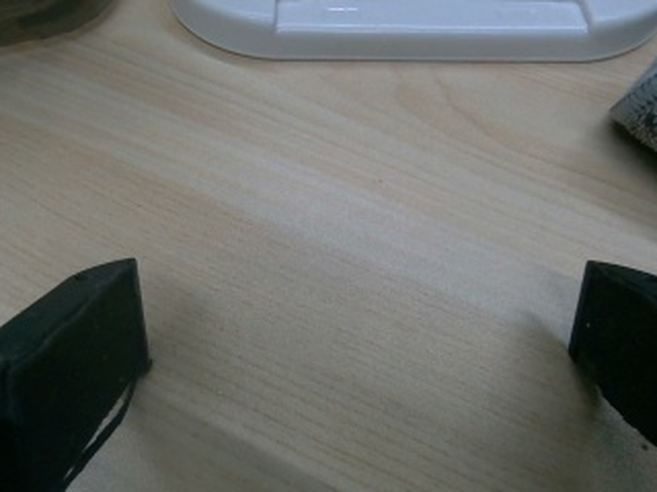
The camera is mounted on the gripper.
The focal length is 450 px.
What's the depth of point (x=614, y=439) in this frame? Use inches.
3.6
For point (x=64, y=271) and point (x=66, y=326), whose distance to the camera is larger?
point (x=64, y=271)
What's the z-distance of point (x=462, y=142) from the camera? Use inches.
5.0
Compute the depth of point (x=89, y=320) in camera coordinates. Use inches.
2.6
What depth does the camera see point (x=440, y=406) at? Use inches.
3.7
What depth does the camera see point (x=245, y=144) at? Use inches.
4.9
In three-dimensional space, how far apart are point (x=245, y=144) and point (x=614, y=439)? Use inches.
4.4
